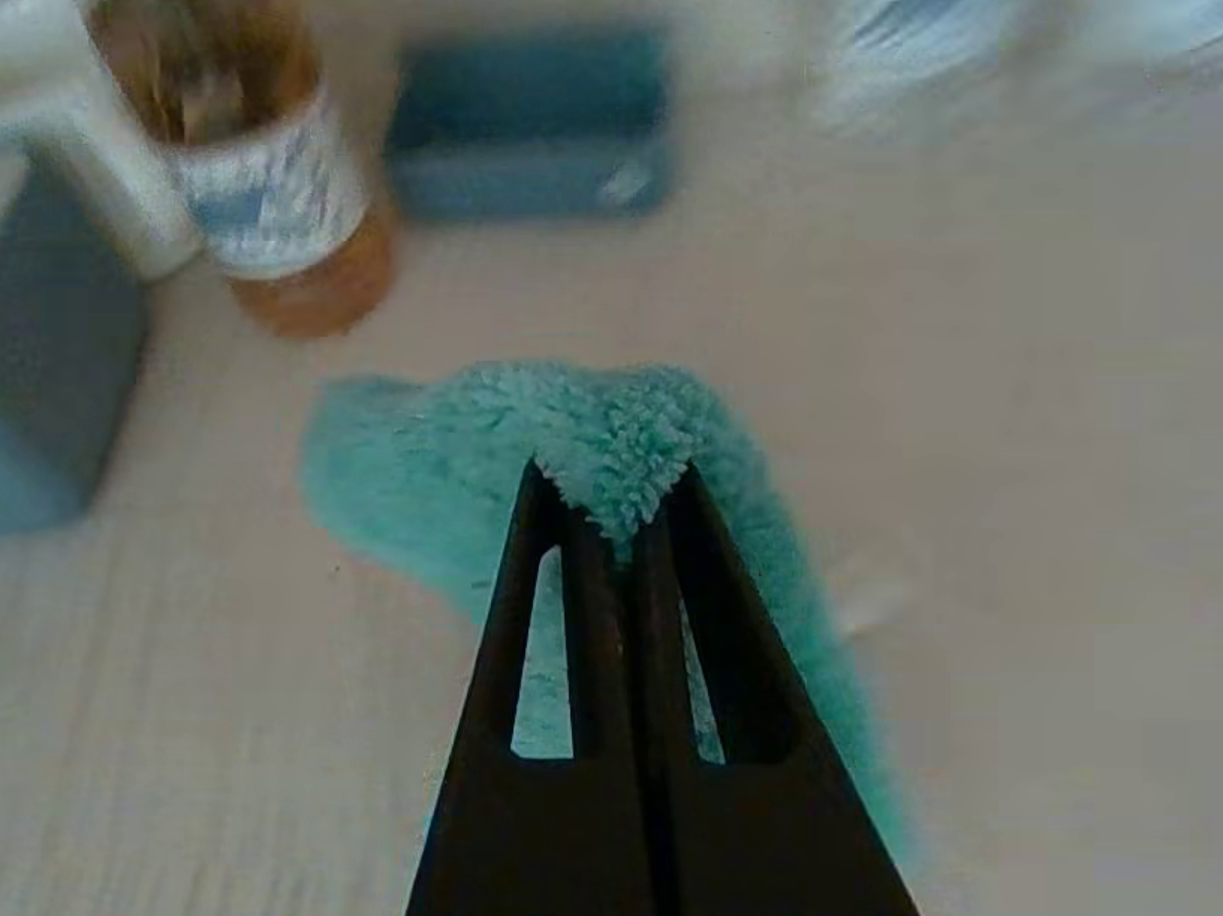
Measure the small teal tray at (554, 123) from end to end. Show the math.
Actual size ≈ 11.3 cm
Edges: (393, 126), (667, 121)
Apparent size = √((667 - 393)² + (126 - 121)²) = 274 px
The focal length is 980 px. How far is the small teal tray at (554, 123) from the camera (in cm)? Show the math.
Depth = focal length × actual size / apparent size = 980 × 11.3 / 274 = 40.4 cm
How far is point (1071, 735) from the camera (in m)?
0.26
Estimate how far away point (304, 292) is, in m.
0.37
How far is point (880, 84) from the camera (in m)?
0.36
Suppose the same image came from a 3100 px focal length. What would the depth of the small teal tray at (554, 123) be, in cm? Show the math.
Depth = focal length × actual size / apparent size = 3100 × 11.3 / 274 = 127.8 cm
